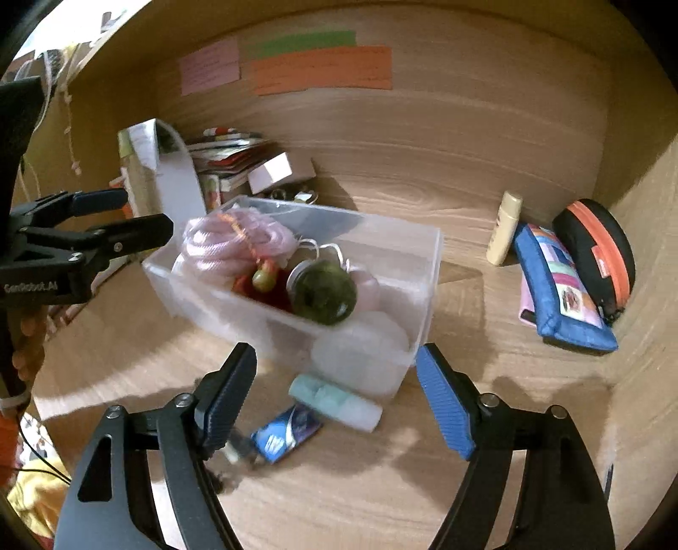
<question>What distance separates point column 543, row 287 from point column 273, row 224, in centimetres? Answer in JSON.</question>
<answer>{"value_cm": 28.3}</answer>
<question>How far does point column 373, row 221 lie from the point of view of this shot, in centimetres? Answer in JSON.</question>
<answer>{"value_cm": 26.4}</answer>
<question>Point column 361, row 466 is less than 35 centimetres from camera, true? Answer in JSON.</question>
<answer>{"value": true}</answer>
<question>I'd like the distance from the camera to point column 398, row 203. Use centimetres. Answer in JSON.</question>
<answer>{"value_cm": 36.3}</answer>
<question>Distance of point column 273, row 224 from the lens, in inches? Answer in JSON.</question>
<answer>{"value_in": 10.4}</answer>
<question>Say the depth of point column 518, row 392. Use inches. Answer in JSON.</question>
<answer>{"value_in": 6.8}</answer>
